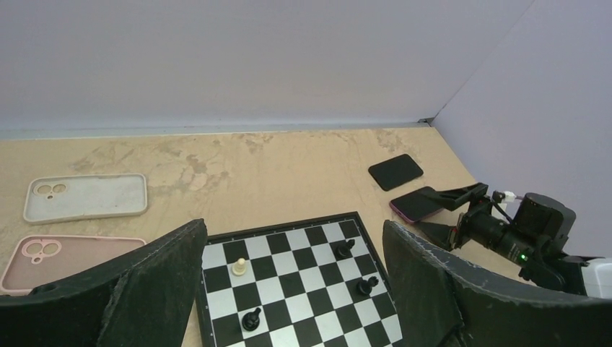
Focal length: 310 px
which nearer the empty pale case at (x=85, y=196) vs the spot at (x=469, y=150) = The empty pale case at (x=85, y=196).
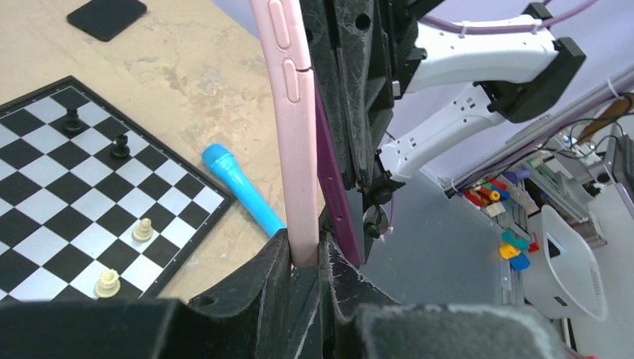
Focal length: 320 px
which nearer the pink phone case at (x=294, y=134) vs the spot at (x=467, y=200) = The pink phone case at (x=294, y=134).
